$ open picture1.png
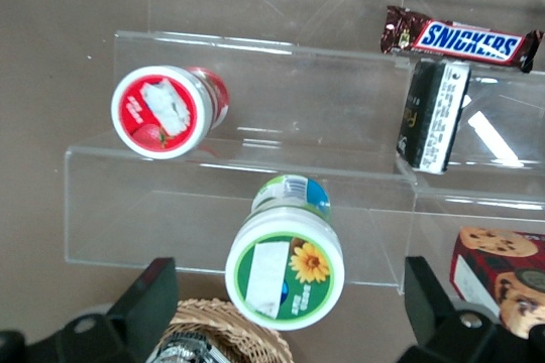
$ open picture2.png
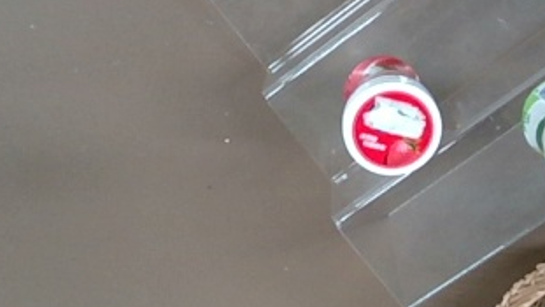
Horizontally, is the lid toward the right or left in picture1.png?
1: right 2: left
2
